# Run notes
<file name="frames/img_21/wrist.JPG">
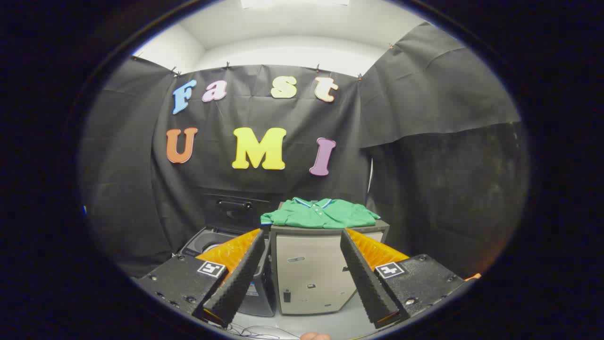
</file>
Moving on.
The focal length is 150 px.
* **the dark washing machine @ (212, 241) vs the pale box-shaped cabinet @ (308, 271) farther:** The dark washing machine
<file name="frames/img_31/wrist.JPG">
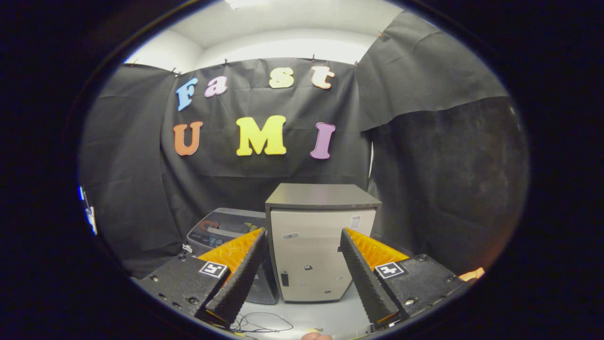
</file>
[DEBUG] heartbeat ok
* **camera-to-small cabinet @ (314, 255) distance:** 0.505 meters
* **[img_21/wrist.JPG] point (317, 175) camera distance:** 1.054 meters
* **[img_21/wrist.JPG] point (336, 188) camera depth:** 1.071 meters
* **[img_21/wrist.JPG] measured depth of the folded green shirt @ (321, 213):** 0.533 meters
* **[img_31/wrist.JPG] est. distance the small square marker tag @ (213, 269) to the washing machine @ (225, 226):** 0.735 meters
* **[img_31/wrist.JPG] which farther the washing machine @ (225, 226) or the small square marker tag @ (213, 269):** The washing machine
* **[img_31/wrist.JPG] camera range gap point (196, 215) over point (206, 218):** 0.384 meters
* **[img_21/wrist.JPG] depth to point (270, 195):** 1.012 meters
